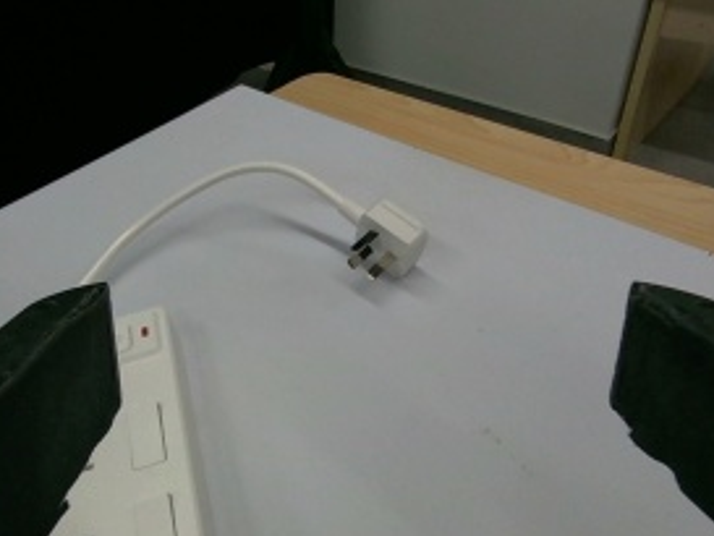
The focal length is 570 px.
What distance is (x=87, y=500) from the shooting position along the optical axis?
0.209 metres

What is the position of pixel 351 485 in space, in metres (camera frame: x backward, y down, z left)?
(-0.235, 0.090, 0.003)

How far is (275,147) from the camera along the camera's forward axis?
1.447ft

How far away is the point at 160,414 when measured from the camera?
23.5cm

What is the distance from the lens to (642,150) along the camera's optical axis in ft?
4.855

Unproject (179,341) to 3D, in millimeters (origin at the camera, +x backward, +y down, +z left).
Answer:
(-291, 38, 93)

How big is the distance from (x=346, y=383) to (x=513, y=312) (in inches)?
3.79

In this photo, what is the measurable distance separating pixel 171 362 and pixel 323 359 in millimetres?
74

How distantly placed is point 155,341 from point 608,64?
4.365ft

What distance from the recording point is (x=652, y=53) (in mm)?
1256

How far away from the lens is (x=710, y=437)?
0.079 m

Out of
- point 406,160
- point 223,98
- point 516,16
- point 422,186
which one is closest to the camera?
point 422,186

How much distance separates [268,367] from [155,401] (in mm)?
61

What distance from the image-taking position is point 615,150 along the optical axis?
1.426 metres

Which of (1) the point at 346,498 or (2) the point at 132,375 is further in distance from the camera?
(2) the point at 132,375

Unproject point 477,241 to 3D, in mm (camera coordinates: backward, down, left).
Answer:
(-344, -15, -71)

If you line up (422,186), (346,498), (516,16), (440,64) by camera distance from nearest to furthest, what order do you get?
(346,498), (422,186), (516,16), (440,64)

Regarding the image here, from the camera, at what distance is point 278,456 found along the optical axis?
0.806 feet

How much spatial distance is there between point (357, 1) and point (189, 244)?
147.5cm

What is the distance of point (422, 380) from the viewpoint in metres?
0.272

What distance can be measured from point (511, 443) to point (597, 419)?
40mm

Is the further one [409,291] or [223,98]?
[223,98]

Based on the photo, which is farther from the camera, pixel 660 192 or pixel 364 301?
pixel 660 192
